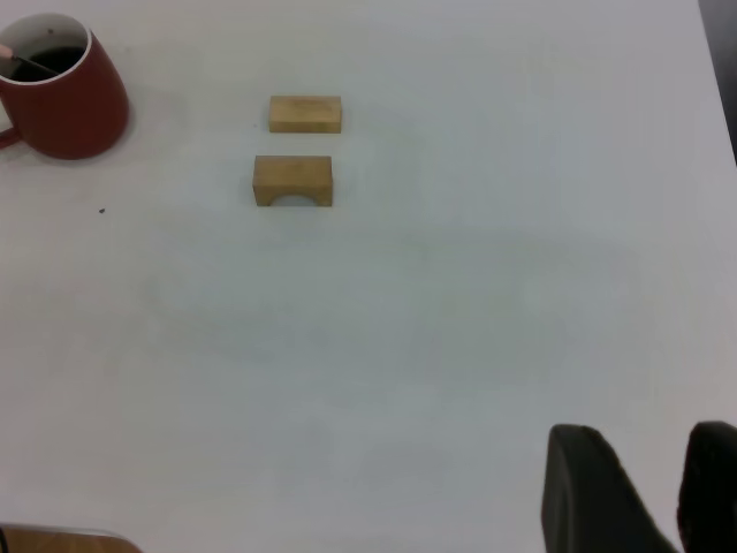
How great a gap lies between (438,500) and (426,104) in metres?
0.346

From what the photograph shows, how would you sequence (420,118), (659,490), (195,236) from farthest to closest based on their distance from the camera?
(420,118) → (195,236) → (659,490)

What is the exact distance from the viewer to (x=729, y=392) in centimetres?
50.1

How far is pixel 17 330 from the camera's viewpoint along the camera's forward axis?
1.674 ft

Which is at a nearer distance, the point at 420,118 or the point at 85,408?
the point at 85,408

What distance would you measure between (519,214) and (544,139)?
85mm

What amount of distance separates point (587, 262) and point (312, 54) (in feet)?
1.030

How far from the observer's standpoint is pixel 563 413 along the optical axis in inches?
19.27

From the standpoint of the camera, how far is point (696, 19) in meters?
0.692

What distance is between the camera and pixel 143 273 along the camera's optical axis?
0.535 metres

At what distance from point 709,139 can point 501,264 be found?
233 mm

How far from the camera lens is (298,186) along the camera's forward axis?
55.3 centimetres

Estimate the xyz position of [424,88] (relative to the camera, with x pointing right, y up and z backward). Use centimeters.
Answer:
(5.6, 17.6, -63.7)

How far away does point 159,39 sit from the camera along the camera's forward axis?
2.155 feet

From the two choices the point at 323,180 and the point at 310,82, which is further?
the point at 310,82

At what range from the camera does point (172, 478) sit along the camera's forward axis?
46.1 centimetres

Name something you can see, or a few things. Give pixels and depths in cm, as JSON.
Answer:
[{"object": "cup", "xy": [70, 98], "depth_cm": 53.5}]

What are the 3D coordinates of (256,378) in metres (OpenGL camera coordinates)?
(-0.075, -0.068, -0.496)
